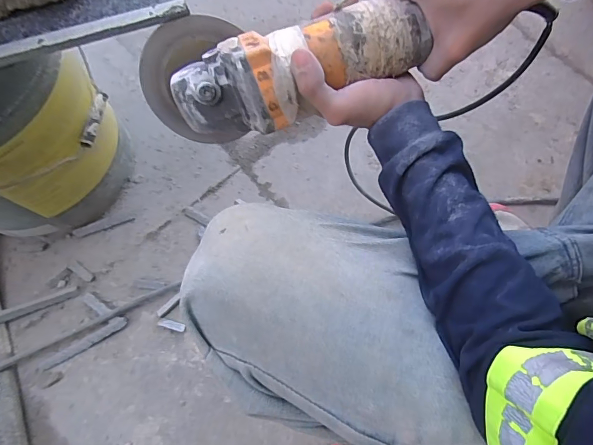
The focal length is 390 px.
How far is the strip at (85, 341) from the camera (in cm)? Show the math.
Edge pixels: (42, 368), (127, 319)
True size ≈ 13.7 cm
Apparent size = sqrt((127 - 42)^2 + (368 - 319)^2) = 98 px
Distance = focal length * true size / apparent size = 390 * 13.7 / 98 = 54.5 cm
